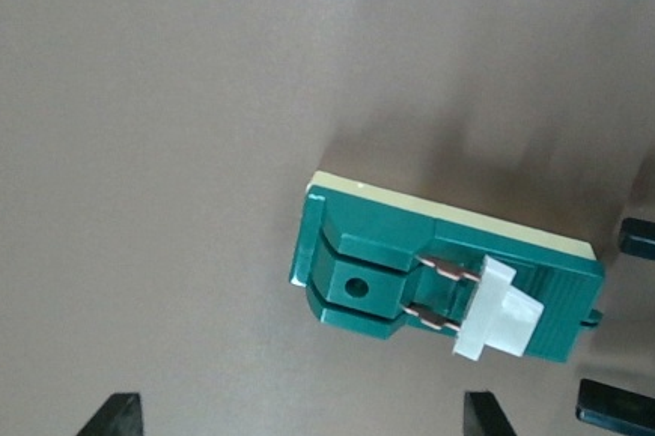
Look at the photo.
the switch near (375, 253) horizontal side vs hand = right
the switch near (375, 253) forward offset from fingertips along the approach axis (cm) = 4.6
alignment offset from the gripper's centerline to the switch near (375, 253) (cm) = right by 2.3 / up by 3.7
